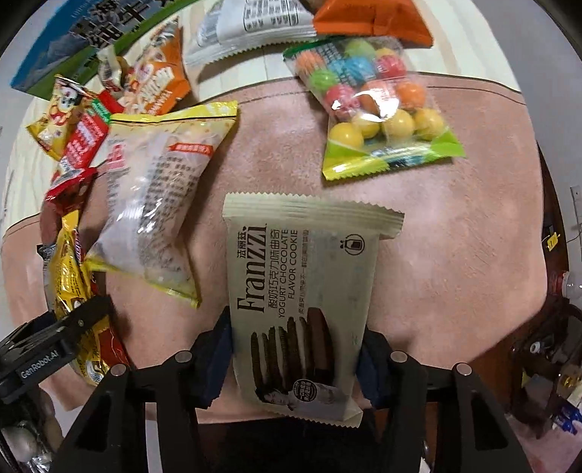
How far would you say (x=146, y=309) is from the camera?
0.15 m

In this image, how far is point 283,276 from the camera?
0.08 m

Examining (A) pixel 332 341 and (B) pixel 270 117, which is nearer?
(A) pixel 332 341

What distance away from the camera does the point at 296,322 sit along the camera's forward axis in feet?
0.28

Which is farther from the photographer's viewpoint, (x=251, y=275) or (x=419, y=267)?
(x=419, y=267)

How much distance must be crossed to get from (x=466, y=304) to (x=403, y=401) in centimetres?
11.1

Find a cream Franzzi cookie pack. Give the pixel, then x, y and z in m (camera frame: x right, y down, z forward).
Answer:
(303, 293), at (0.004, 0.020, 0.083)

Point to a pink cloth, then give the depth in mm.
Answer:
(461, 258), 122 mm

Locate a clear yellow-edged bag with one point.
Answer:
[156, 198]

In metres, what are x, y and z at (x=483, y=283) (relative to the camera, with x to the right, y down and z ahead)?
(0.134, 0.029, 0.118)

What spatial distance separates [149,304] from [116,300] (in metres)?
0.04

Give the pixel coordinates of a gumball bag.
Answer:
(378, 107)

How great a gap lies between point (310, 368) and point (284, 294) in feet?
0.11

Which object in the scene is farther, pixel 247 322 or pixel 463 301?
pixel 463 301

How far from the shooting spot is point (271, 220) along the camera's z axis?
81 millimetres

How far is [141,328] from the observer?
0.477 feet

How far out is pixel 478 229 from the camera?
12.1 cm

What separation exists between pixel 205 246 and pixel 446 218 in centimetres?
15.6

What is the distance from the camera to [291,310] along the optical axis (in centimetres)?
8.5

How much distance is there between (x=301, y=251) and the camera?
0.263 feet

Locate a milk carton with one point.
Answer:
(84, 36)

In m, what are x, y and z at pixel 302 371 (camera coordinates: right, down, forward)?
(0.005, 0.055, 0.084)
